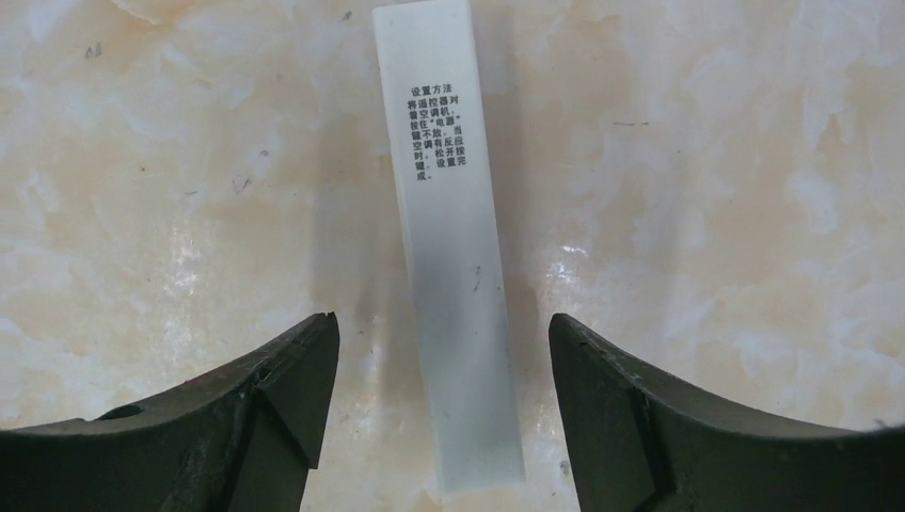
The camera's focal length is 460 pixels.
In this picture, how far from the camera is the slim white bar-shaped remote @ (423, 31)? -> 13.3 cm
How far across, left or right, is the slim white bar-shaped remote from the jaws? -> left by 0.4 cm
